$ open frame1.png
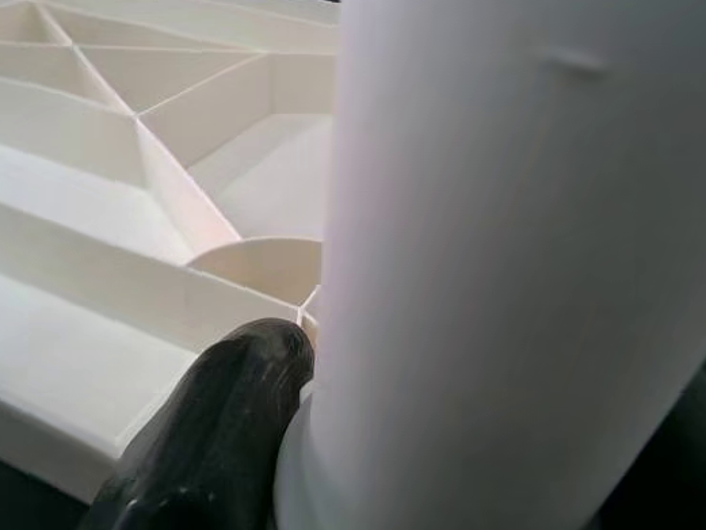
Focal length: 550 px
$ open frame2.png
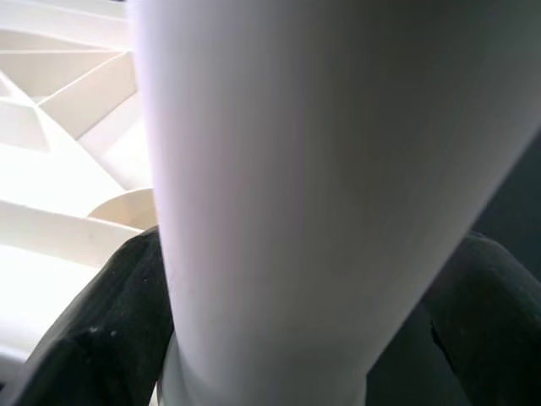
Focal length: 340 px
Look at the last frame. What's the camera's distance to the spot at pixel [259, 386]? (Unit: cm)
6.0 centimeters
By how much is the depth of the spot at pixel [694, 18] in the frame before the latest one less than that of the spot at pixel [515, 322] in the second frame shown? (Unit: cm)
2.1 centimeters
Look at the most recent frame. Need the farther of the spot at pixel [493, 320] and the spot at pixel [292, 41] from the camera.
the spot at pixel [493, 320]
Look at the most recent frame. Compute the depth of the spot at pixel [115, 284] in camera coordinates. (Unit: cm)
6.1 centimeters
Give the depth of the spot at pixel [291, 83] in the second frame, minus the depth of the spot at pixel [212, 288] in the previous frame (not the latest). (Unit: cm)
-9.3 centimeters
